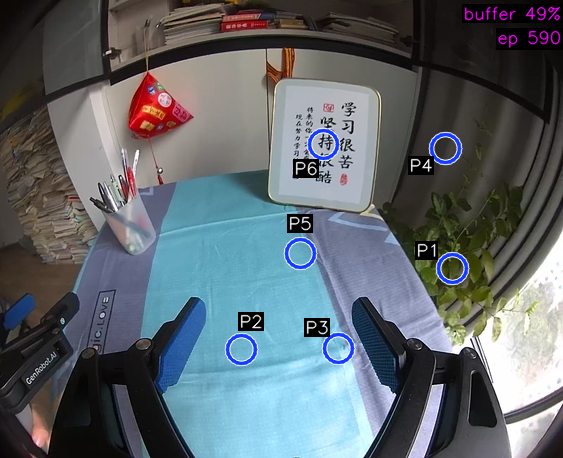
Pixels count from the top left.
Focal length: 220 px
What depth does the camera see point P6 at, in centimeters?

35.2 cm.

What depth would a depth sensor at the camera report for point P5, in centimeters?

32.2 cm.

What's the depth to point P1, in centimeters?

45.0 cm.

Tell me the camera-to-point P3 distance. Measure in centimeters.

21.8 cm.

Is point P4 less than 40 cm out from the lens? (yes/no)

No.

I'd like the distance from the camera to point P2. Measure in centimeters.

22.0 cm.

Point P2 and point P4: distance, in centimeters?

84.8 cm.

